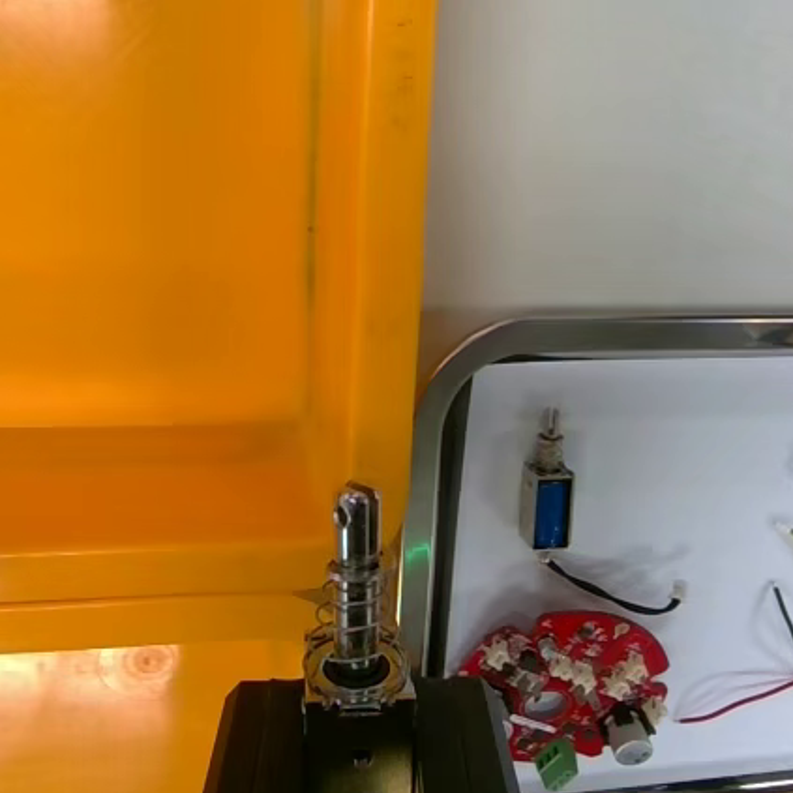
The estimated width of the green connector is 1.7cm.
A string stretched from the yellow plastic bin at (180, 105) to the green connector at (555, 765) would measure 29.4cm.
